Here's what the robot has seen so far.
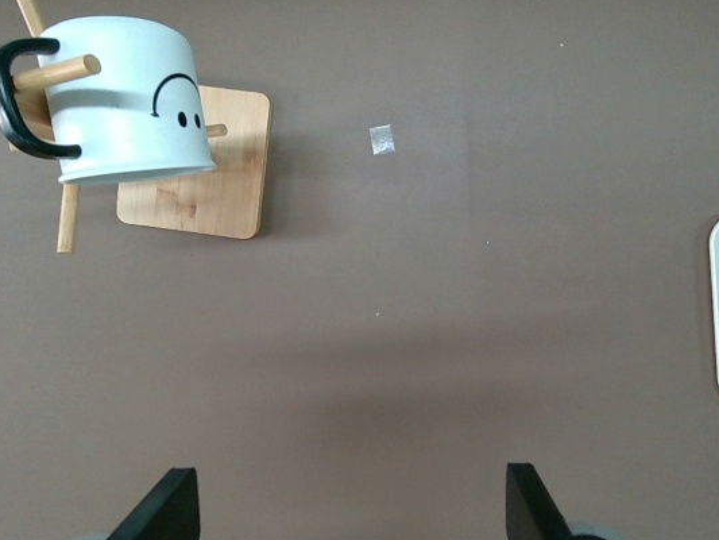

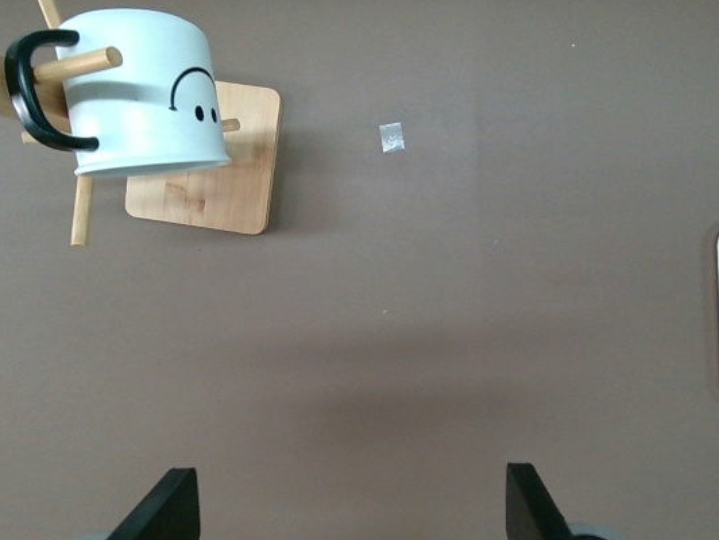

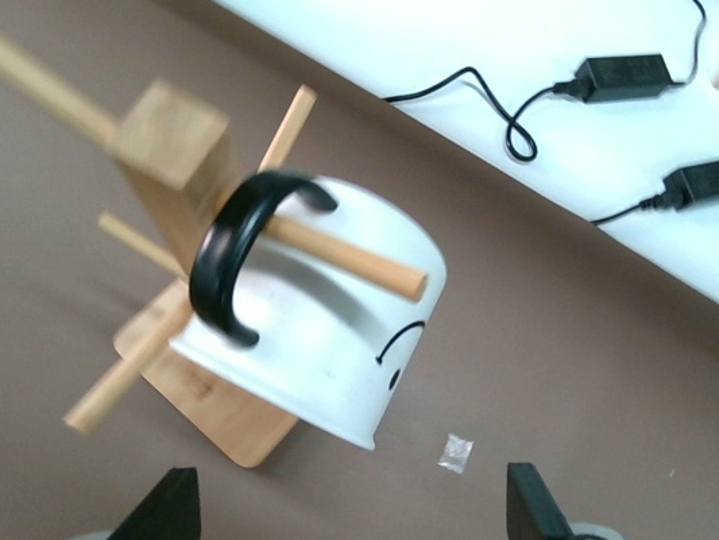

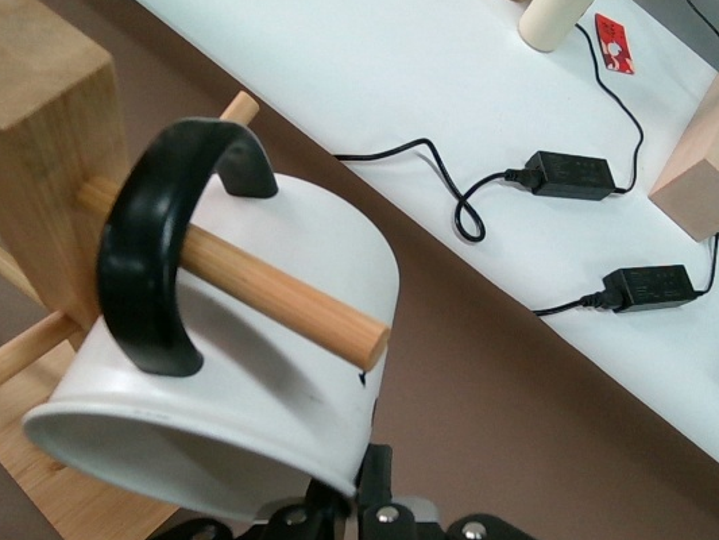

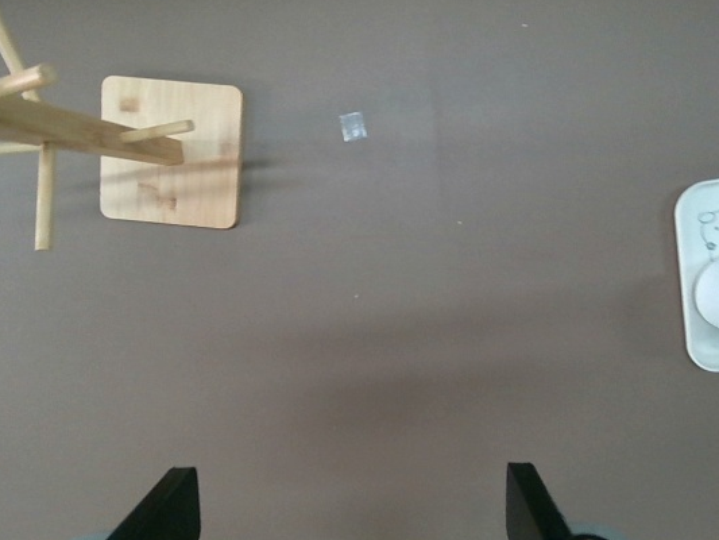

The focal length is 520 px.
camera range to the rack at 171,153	58 cm
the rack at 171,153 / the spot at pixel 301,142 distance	14 cm
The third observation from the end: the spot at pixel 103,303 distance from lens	46 cm
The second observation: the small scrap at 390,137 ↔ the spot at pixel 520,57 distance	16 cm
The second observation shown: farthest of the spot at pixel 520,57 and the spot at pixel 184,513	The spot at pixel 520,57
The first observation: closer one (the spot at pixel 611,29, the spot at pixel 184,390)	The spot at pixel 611,29
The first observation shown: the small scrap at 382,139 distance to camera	57 cm
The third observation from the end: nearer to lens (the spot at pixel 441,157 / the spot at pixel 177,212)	The spot at pixel 177,212
